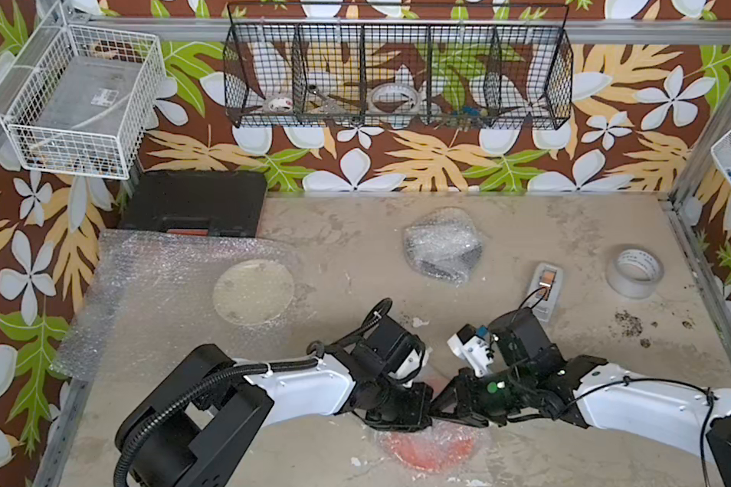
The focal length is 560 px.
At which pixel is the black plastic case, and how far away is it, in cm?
(211, 202), 121.0 cm
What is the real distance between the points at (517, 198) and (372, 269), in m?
0.388
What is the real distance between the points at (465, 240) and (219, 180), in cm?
54.2
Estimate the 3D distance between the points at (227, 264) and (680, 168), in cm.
97.7
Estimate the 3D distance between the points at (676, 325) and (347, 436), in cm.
62.9
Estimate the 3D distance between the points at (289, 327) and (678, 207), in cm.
90.3
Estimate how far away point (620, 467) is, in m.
0.869
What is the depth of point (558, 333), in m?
1.013
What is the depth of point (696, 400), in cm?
52.7
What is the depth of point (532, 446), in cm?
88.6
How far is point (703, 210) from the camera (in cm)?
119.9
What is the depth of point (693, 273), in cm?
112.9
